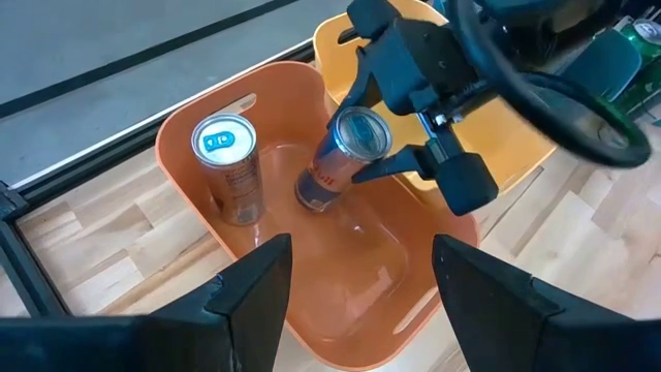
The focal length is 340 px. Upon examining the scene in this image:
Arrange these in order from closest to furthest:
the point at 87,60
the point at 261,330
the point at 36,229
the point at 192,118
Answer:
1. the point at 261,330
2. the point at 192,118
3. the point at 36,229
4. the point at 87,60

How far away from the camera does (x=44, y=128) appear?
51.32 inches

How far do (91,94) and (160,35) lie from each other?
1.461ft

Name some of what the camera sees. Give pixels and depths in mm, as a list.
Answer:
- wooden worktop (84, 248): 348 mm

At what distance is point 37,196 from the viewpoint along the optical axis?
35.1cm

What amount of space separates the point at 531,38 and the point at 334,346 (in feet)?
0.994

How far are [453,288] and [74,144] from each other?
5.267 feet

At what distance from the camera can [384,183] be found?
366 mm

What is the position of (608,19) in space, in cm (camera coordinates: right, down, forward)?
(16.1, -10.0, 19.4)

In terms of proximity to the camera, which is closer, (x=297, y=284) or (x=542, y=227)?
(x=297, y=284)

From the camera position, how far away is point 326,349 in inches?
12.71

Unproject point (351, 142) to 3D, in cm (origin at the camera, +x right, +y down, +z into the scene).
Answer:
(1.5, -3.9, 27.6)

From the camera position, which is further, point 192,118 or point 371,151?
point 192,118

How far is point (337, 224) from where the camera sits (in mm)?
398

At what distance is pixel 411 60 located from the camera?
188mm

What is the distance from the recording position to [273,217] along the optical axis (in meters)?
0.391

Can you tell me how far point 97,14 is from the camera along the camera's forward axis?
161.1 centimetres

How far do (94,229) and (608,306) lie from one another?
606mm
